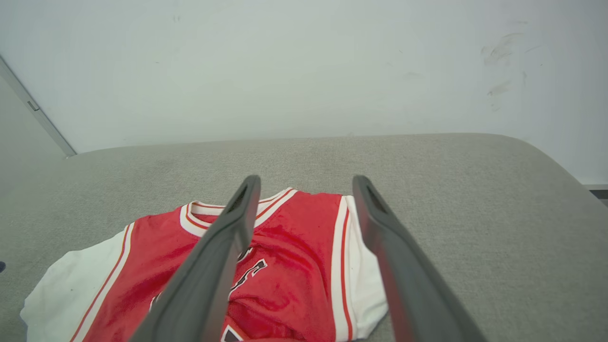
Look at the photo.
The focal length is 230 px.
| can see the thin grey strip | true |
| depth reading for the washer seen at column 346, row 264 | not in frame |
